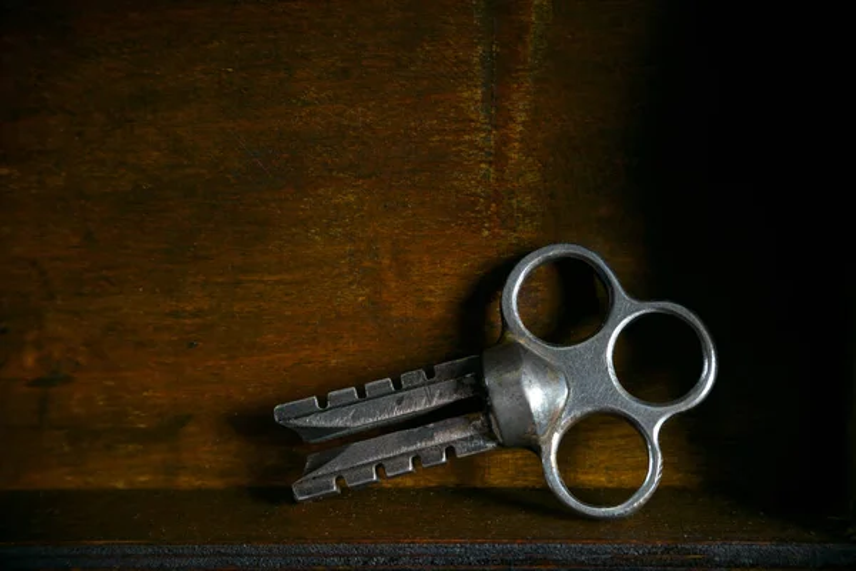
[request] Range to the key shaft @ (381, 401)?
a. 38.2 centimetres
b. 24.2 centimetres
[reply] b. 24.2 centimetres
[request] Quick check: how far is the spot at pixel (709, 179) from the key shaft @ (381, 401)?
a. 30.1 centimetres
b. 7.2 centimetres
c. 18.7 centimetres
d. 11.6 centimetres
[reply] b. 7.2 centimetres
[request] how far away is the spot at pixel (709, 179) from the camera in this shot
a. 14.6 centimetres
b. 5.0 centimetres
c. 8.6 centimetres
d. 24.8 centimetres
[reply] d. 24.8 centimetres
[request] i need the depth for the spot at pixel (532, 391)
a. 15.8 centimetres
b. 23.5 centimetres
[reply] b. 23.5 centimetres
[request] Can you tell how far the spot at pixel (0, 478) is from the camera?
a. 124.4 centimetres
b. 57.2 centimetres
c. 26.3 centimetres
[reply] c. 26.3 centimetres
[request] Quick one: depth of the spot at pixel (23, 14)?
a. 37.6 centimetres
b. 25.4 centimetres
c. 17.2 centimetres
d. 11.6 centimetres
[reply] b. 25.4 centimetres
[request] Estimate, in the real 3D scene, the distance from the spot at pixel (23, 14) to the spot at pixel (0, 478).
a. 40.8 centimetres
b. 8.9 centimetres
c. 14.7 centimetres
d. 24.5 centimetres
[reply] b. 8.9 centimetres
